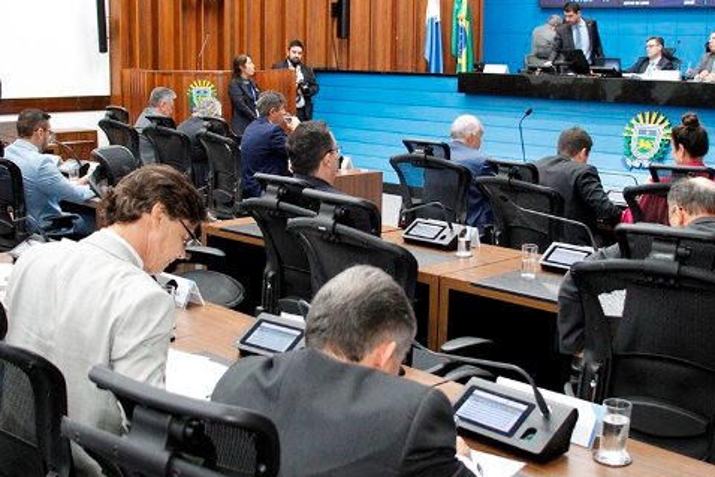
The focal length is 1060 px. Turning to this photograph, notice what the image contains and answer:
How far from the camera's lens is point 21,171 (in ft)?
18.9

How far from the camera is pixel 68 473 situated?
221 cm

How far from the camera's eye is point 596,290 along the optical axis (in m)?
3.01

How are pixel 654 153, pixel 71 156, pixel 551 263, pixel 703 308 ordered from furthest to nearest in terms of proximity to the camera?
pixel 71 156
pixel 654 153
pixel 551 263
pixel 703 308

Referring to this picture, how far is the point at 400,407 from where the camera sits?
5.55 ft

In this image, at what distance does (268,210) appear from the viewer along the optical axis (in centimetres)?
399

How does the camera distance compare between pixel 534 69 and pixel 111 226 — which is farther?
pixel 534 69

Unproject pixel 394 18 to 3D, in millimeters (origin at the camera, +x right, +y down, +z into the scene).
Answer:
(426, -2553, 12325)

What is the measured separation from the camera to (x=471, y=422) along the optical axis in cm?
238

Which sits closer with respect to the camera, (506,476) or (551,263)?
(506,476)

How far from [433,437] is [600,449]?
77 cm

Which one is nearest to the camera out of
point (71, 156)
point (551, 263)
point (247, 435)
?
point (247, 435)

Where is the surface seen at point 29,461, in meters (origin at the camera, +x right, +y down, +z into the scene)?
(-0.69, 0.47, 2.27)

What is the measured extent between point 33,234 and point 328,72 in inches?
241

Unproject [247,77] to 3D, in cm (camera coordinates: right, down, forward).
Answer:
(-109, -160, 1055)

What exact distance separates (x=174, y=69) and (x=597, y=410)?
9674mm

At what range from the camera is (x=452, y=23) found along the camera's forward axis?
39.8ft

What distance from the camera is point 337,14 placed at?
1225 cm

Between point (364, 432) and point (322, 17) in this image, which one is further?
point (322, 17)

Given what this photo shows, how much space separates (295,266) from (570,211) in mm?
1858

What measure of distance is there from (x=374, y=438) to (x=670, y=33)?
33.7ft

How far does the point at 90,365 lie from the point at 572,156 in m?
3.84

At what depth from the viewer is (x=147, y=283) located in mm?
2314
